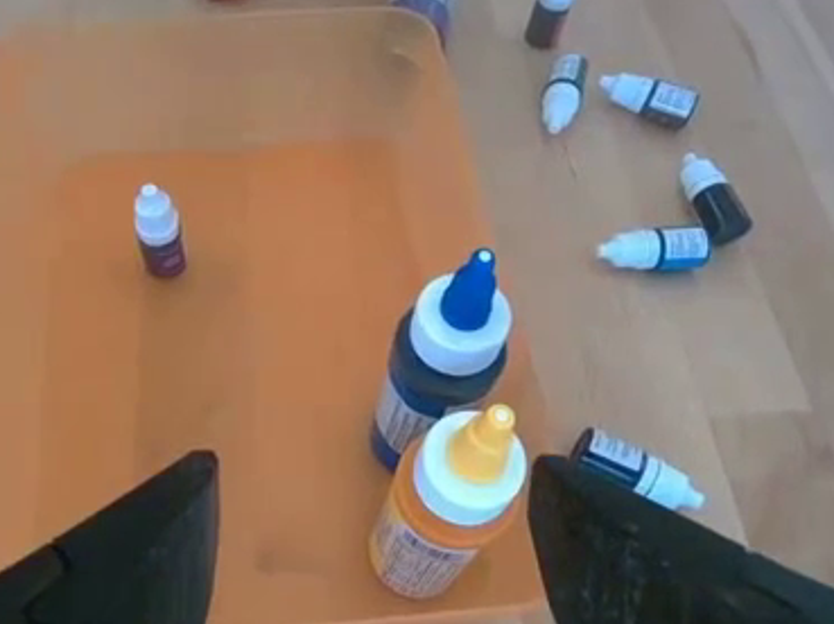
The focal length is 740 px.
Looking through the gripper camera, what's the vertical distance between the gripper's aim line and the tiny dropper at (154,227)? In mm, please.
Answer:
7 mm up.
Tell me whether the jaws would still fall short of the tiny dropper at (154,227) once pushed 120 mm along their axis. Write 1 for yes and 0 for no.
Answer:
1
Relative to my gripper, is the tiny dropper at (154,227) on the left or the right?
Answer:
Left.
